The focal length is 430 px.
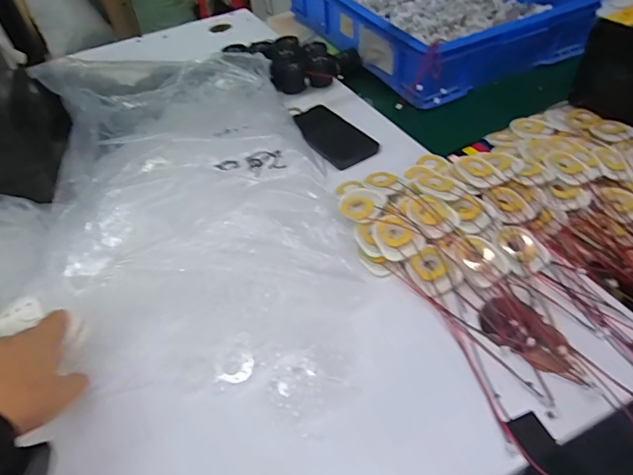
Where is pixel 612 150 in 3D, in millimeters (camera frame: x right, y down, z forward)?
(413, -124, 619)

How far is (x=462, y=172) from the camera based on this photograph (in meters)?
0.548

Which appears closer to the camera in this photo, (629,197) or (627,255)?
(627,255)

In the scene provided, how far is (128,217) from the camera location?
481 mm

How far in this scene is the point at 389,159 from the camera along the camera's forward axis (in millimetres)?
631

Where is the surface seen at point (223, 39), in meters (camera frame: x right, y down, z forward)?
(-0.232, -0.493, 1.036)

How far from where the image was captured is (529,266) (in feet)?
1.547

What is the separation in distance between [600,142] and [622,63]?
122 mm

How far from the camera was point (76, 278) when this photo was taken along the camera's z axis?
0.457 meters

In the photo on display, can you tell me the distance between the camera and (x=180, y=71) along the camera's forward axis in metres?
0.738

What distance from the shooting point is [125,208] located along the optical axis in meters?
0.481

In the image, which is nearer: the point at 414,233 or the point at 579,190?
the point at 414,233

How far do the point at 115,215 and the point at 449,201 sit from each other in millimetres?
385

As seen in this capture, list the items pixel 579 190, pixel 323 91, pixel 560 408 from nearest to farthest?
pixel 560 408 → pixel 579 190 → pixel 323 91

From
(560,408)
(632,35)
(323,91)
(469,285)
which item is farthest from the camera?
(323,91)

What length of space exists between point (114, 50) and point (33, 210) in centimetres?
69.6

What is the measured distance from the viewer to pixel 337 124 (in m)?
0.690

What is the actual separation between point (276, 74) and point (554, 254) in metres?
0.548

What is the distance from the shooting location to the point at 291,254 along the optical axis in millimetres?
463

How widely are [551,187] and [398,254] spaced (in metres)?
0.225

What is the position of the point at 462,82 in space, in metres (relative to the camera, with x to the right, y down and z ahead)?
(0.267, -0.286, 0.793)

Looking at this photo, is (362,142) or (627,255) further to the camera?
(362,142)

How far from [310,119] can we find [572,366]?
0.500m
